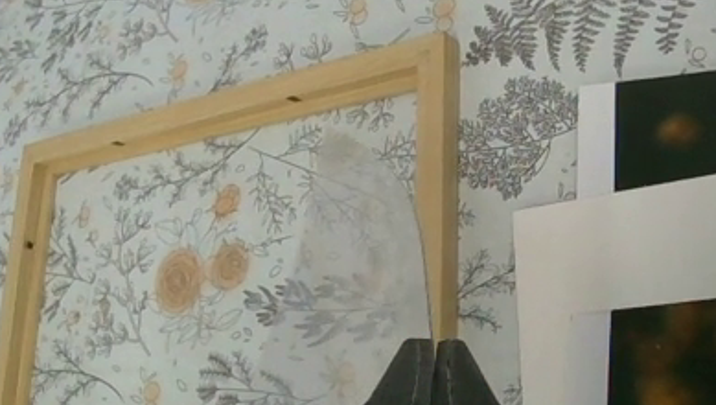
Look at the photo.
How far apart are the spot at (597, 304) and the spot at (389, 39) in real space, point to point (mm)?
188 millimetres
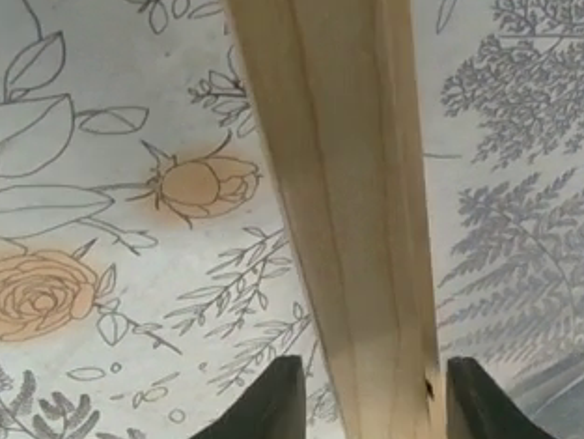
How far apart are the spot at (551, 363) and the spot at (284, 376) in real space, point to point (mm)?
201 millimetres
